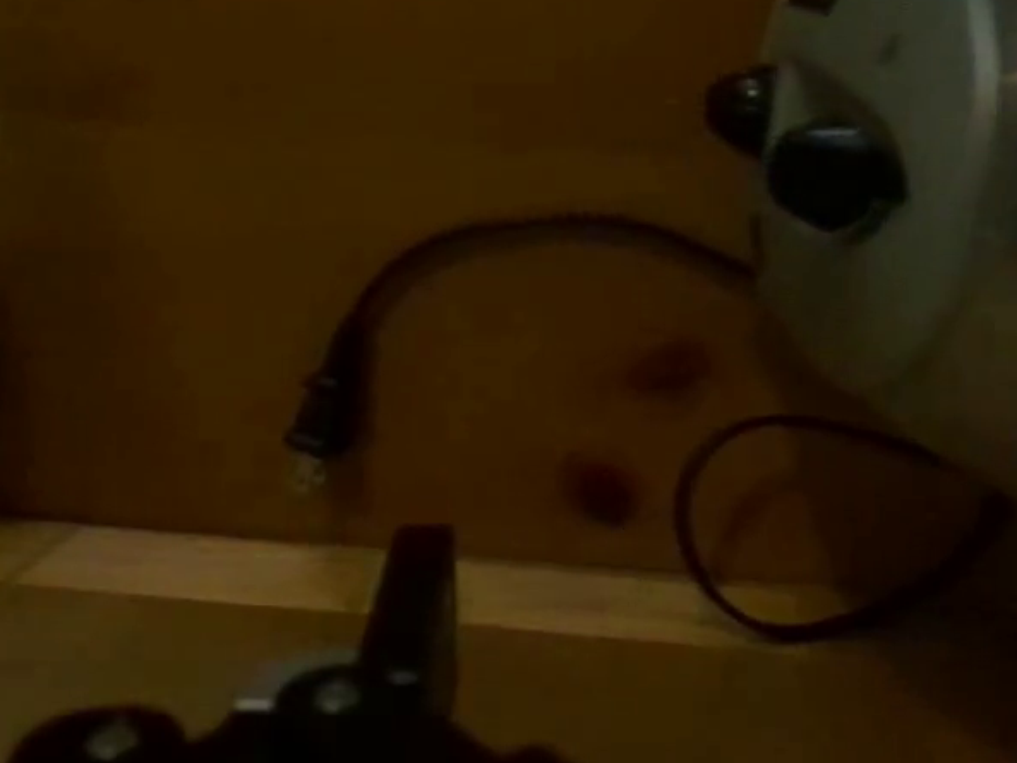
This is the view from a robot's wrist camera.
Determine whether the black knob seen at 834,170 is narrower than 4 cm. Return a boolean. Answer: True
